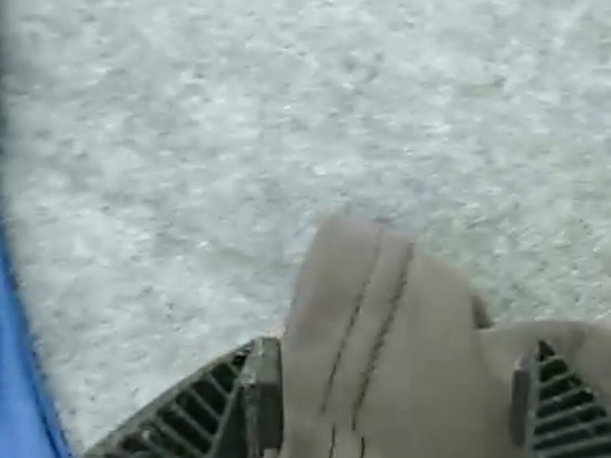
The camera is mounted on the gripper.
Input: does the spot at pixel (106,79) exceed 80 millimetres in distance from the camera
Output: yes
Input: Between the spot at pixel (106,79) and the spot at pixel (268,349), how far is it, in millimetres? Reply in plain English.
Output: Between the spot at pixel (268,349) and the spot at pixel (106,79), the distance is 72 millimetres.
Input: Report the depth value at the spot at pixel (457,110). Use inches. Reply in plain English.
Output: From the viewpoint of this photo, the spot at pixel (457,110) is 6.3 inches away.
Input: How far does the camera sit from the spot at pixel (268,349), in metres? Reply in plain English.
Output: The distance between the lens and the spot at pixel (268,349) is 0.126 metres.
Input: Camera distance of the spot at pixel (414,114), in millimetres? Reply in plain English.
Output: The distance from the camera to the spot at pixel (414,114) is 160 millimetres.
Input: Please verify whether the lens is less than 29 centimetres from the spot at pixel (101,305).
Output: yes
